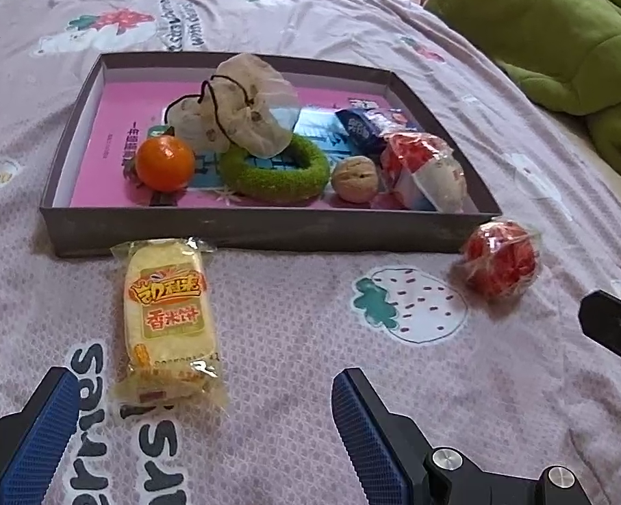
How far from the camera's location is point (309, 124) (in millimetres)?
359

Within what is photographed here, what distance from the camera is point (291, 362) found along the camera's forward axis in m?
0.194

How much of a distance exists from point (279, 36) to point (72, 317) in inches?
17.85

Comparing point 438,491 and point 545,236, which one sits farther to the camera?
point 545,236

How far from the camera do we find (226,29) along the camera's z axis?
0.487 metres

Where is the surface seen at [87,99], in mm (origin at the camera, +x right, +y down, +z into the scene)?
(-174, -127, 291)

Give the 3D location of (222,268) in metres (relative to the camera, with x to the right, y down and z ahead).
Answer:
(-0.048, 0.009, 0.229)

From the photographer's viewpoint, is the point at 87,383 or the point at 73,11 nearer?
the point at 87,383

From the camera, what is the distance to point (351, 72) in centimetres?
41.5

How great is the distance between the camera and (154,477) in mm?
144

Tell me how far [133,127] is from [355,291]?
0.215 m

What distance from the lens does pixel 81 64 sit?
0.362m

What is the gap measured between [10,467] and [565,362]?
0.292 m

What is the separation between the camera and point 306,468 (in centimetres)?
15.8

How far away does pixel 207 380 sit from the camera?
160 millimetres

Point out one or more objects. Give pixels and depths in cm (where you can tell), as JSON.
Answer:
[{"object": "green ring", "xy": [276, 167]}, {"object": "yellow snack packet", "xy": [169, 324], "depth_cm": 17.1}, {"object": "red-white egg-shaped toy", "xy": [502, 262], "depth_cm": 23.1}, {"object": "shallow dark tray", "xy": [258, 237], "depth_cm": 24.0}, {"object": "walnut", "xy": [355, 179], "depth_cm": 27.9}, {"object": "beige pouch", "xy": [248, 110], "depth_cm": 25.8}]

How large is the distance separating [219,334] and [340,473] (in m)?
0.088

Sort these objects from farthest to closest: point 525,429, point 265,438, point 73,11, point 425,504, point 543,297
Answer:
point 73,11, point 543,297, point 525,429, point 265,438, point 425,504
